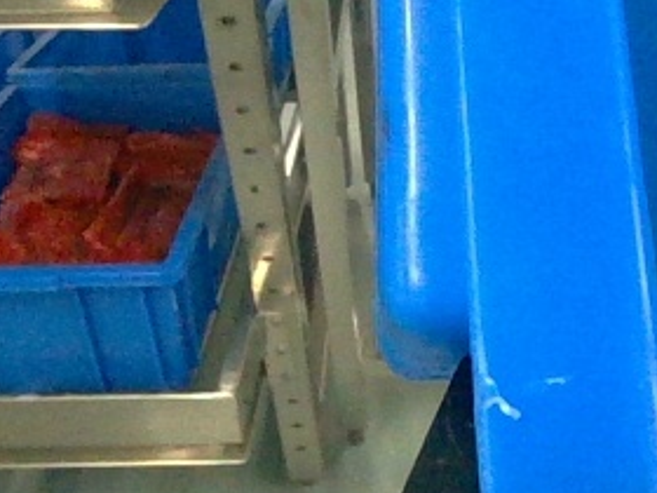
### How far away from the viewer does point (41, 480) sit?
1432 millimetres

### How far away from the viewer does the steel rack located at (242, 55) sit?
912 millimetres

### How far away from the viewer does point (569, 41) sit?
77 millimetres

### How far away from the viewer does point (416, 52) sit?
82 millimetres

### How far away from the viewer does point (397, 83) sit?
84 millimetres

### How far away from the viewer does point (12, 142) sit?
1357 millimetres

